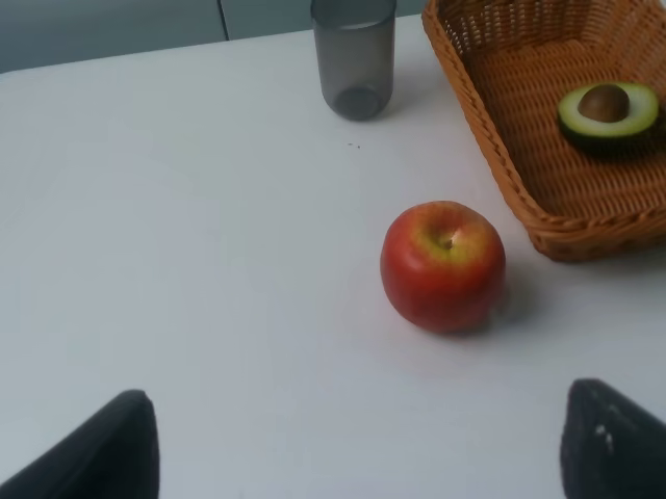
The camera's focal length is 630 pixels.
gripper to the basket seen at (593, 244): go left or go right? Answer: Right.
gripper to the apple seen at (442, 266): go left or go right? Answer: Right.
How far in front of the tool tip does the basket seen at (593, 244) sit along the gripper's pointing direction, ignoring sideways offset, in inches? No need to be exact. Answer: 11 inches.
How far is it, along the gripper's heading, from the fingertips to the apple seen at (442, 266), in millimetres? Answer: 253 millimetres.
